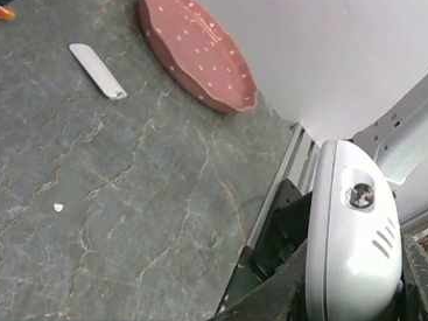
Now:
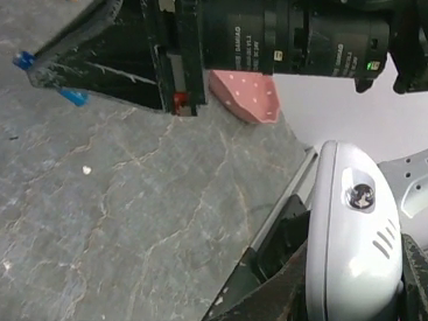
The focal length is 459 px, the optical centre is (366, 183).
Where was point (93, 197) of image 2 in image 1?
[71, 235]
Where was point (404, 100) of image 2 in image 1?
[385, 63]
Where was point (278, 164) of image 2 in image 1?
[264, 150]
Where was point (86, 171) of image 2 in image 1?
[58, 208]
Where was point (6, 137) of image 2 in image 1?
out of view
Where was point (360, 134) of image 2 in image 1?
[345, 104]
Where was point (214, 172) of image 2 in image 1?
[196, 175]
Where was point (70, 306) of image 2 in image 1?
out of view
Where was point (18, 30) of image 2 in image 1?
out of view
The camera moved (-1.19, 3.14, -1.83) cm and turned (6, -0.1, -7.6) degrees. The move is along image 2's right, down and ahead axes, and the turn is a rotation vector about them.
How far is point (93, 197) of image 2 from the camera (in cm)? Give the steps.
Same point in image 1: (71, 235)
Lens distortion: small
Corrected for the turn = (71, 235) rotated by (-6, 0.1, 7.6) degrees = (61, 244)
Disparity in y = 244 - 197 = 47 px
Pixels from centre = 244 - 183 = 61 px
Depth = (focal length * move down - pixels from centre * move ahead) / disparity = (459 * 3.14 - 61 * (-1.83)) / 47 = (1441.26 - (-111.63)) / 47 = 1552.89 / 47 = 33.0 cm
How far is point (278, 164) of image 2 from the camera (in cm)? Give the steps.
Same point in image 1: (264, 150)
Lens distortion: small
Corrected for the turn = (264, 150) rotated by (-6, 0.1, 7.6) degrees = (267, 185)
Disparity in y = 185 - 164 = 21 px
Pixels from centre = 185 - 183 = 2 px
Depth = (focal length * move down - pixels from centre * move ahead) / disparity = (459 * 3.14 - 2 * (-1.83)) / 21 = (1441.26 - (-3.66)) / 21 = 1444.92 / 21 = 68.8 cm
